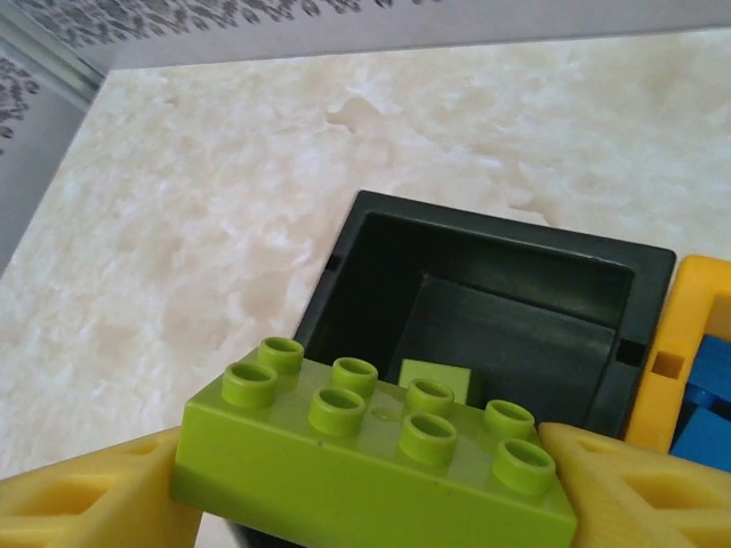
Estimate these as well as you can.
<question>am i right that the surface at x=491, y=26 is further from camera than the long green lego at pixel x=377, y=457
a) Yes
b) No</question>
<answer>a</answer>
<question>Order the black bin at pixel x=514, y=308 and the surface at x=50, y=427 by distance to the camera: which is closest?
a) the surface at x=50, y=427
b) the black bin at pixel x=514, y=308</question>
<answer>b</answer>
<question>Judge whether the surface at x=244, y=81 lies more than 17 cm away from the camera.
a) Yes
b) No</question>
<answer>a</answer>
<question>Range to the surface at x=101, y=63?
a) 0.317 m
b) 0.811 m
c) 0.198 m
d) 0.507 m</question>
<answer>d</answer>
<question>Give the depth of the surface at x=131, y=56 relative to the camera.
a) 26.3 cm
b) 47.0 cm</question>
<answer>b</answer>
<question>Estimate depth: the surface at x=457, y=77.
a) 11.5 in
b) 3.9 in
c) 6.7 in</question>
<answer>a</answer>
